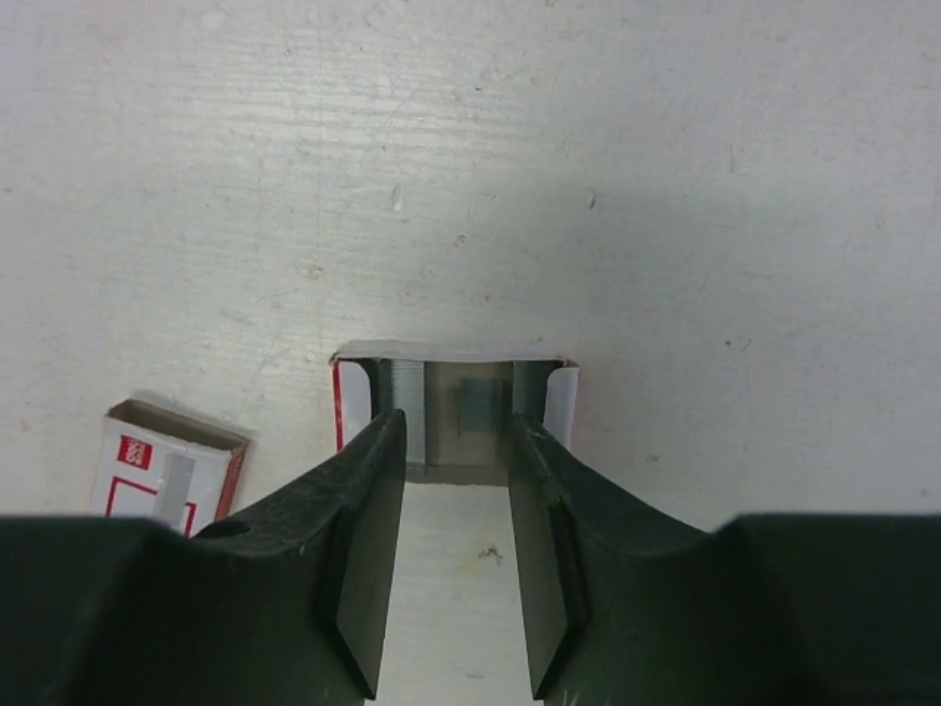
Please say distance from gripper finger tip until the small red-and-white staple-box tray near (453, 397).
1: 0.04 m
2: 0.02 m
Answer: 2
